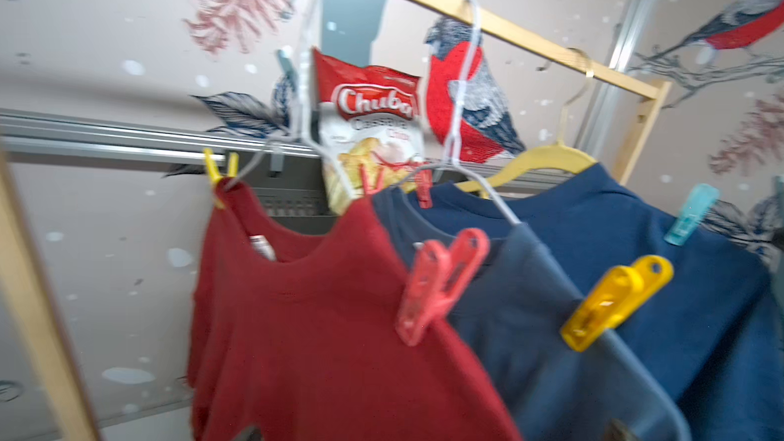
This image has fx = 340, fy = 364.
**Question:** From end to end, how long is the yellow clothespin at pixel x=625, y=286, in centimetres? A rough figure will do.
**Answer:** 6

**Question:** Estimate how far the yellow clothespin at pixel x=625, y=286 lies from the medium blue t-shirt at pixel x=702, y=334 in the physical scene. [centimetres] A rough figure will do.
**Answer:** 27

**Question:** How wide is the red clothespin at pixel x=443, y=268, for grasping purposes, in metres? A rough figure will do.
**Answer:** 0.02

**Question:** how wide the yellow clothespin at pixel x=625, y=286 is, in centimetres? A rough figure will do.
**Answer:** 2

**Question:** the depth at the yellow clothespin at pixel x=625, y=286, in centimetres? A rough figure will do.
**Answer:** 14

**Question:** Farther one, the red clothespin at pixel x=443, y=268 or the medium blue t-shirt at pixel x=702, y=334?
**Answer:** medium blue t-shirt

